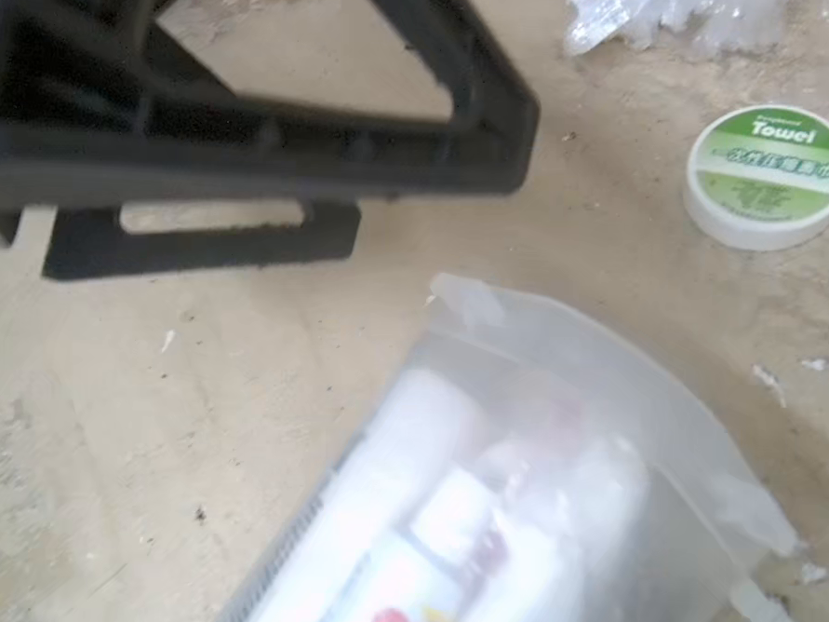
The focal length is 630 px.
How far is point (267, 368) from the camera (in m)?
0.22
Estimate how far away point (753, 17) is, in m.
0.23
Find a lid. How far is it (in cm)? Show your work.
Location: (768, 165)
Edge pixels: (769, 105), (769, 250)
Size in pixels = 250 − 105 = 145 px
Physical size ≈ 4.7 cm
Depth = focal length × physical size / size in pixels = 630 × 4.7 / 145 = 20.4 cm
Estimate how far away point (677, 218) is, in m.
0.21
